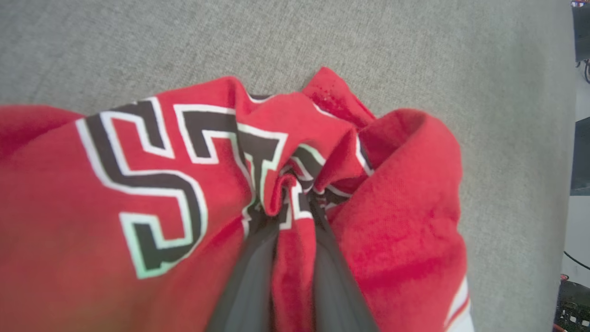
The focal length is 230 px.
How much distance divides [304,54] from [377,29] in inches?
2.09

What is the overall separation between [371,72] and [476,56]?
9.6cm

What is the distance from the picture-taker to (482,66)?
16.1 cm

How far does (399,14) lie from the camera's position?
0.145 m

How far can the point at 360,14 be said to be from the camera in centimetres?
13.6

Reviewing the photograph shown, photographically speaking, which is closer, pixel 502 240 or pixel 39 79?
pixel 39 79

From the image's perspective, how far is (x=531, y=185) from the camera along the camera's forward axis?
0.166 m

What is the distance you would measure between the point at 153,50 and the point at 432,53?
0.540ft

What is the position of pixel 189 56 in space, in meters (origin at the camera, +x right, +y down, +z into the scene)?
(-0.050, -0.050, 0.109)

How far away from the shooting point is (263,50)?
0.117 meters

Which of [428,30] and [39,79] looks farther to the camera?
[428,30]

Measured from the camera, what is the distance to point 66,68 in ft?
0.322

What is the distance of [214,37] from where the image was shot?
113 mm

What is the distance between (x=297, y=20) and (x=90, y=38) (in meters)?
0.103

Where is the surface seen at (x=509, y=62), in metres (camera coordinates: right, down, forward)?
(0.171, -0.077, 0.171)

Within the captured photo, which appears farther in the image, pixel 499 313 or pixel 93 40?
pixel 499 313

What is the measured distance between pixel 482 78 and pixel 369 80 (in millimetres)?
99

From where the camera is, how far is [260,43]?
11.8cm

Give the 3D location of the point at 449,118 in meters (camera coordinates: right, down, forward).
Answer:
(0.100, -0.027, 0.143)

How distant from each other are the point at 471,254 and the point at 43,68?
0.248 meters

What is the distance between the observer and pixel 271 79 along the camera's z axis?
0.379 ft
